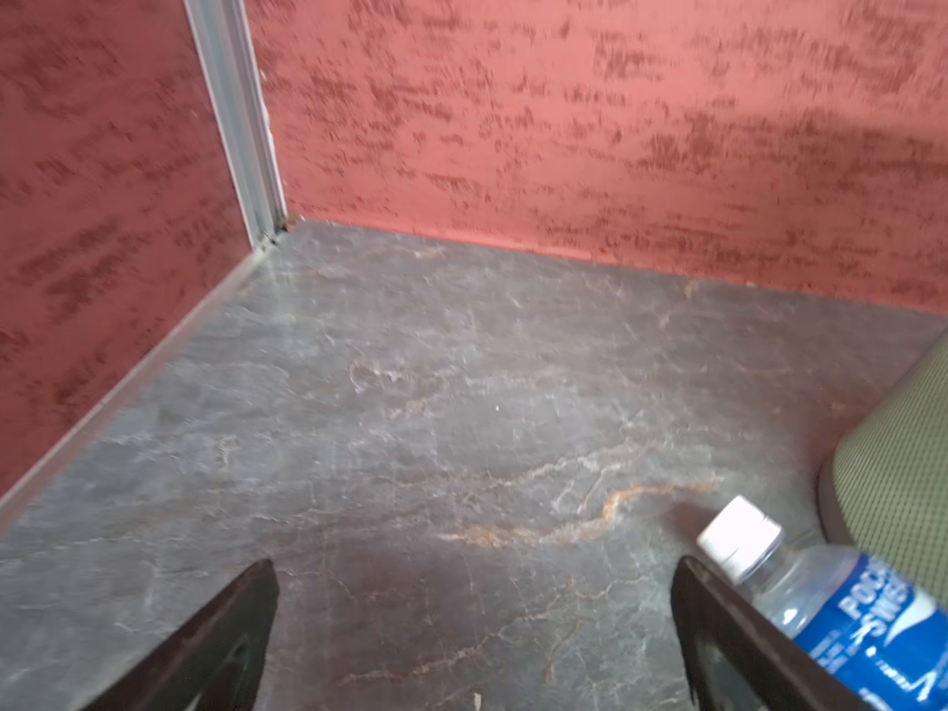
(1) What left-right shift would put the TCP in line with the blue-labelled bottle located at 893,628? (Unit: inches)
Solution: right: 5.9 inches
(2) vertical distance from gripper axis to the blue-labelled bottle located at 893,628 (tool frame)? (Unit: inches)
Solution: down: 2.2 inches
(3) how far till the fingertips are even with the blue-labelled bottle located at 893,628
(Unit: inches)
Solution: approx. 0.9 inches
